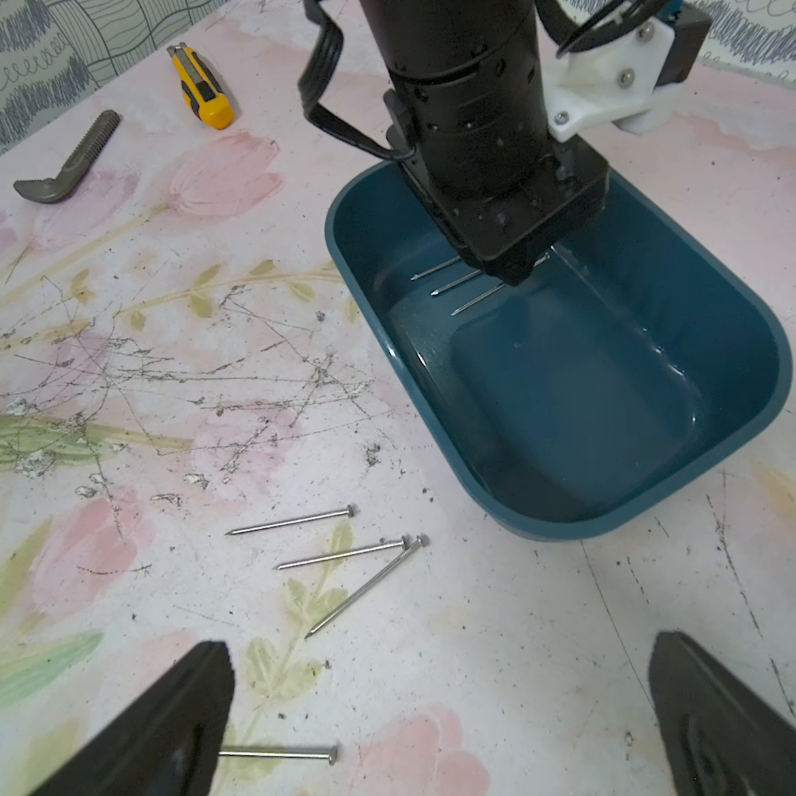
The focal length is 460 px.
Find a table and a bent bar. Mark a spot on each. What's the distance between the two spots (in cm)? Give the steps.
Table: pixel (602, 636), depth: about 22.2 cm
Bent bar: pixel (67, 166), depth: about 44.1 cm
Difference in the image plane: about 53.9 cm
Depth difference = 44.1 - 22.2 = 21.9 cm
Distance = sqrt(difference in the image plane^2 + depth difference^2) = sqrt(53.9^2 + 21.9^2) = 58.2 cm
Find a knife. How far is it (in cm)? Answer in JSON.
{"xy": [201, 88], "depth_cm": 45.3}
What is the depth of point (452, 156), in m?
0.203
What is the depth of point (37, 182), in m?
0.428
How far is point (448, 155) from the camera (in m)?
0.202
